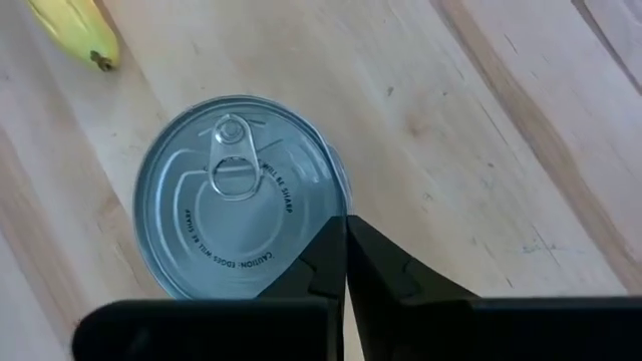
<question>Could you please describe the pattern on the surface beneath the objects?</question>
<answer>It has a wood-grain pattern with lighter and darker streaks running diagonally.</answer>
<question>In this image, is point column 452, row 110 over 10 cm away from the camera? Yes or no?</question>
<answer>yes</answer>
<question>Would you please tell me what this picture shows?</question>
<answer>A black gripper is positioned over a silver pull-tab can on a wooden surface, with part of a yellow, banana-like object at the upper left.</answer>
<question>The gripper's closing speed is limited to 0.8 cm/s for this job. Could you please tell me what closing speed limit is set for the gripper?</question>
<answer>The gripper's closing speed is limited to 0.8 cm/s.</answer>
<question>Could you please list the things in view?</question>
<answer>Pull-tab can, yellow banana-like object, black gripper, wooden surface</answer>
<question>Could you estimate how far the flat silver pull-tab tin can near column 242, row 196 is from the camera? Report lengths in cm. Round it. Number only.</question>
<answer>13</answer>
